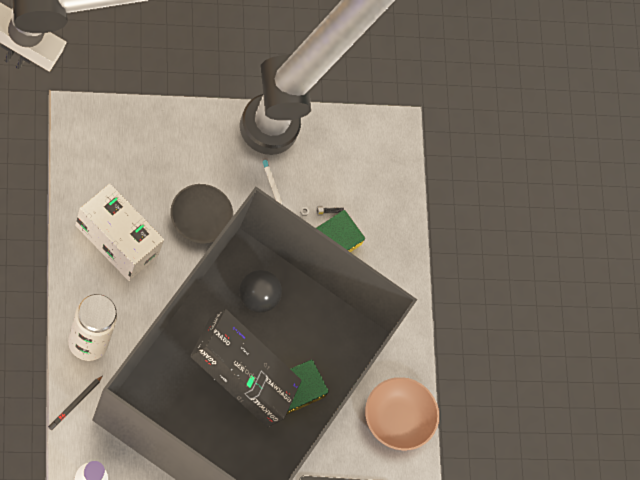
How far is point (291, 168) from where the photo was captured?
358.4 cm

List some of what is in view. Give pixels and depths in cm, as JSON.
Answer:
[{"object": "box", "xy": [246, 368], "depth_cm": 332.6}]

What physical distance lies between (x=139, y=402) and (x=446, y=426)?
3.240 feet

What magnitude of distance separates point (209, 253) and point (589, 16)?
1.54 meters

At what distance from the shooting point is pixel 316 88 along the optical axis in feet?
14.52

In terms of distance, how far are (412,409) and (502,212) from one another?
3.310ft

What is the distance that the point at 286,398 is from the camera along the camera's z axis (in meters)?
3.36

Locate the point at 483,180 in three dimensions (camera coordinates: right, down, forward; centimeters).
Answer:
(32.6, -11.8, 442.7)

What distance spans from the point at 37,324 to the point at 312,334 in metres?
0.84

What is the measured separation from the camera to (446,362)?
4279 mm

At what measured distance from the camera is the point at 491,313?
4.33 metres

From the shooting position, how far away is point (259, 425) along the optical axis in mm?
3423

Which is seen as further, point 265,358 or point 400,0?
point 400,0

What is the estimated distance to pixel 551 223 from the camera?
14.509 feet

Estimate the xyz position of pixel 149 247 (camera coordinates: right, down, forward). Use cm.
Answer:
(-26.1, 1.2, 340.9)

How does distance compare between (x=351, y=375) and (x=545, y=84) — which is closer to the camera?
(x=351, y=375)

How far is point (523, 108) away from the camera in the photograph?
14.759 feet
